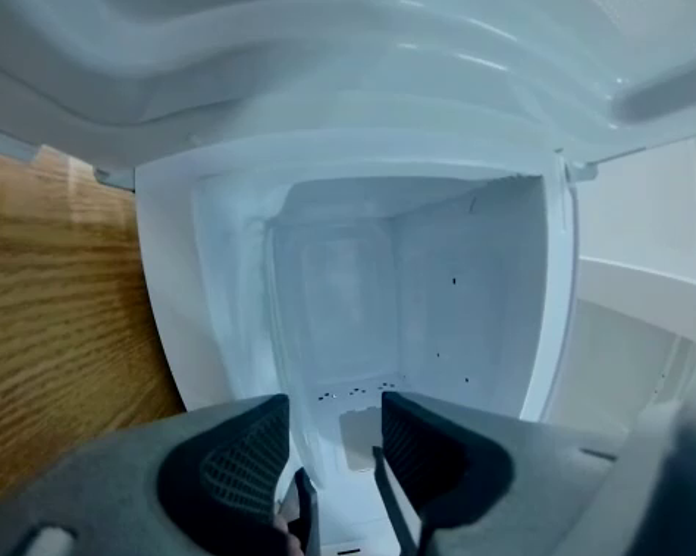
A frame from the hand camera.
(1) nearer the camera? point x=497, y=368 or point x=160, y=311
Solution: Point x=160, y=311
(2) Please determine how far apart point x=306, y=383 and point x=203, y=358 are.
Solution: ~11.7 in
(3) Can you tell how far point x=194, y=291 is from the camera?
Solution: ~2.9 in
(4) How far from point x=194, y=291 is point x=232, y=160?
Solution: ~2.0 in
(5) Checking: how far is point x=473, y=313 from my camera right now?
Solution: ~7.6 in
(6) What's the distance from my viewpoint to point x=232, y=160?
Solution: ~2.9 in
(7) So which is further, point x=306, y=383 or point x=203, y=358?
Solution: Point x=306, y=383
